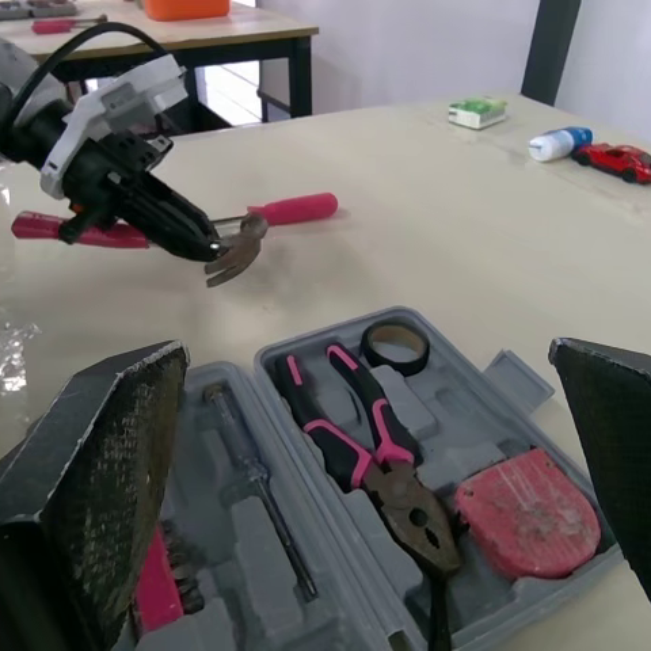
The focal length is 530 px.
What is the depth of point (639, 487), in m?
0.075
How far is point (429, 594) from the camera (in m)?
0.226
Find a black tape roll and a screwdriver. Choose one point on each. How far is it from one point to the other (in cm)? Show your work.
Black tape roll: at (389, 331), depth ≈ 35.3 cm
Screwdriver: at (239, 441), depth ≈ 28.9 cm
Gap in the image plane ≈ 10.8 cm
Depth gap = 35.3 - 28.9 = 6.4 cm
Straight-line distance = √(gap in the image plane² + depth gap²) = √(10.8² + 6.4²) = 12.6 cm
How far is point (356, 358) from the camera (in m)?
0.332
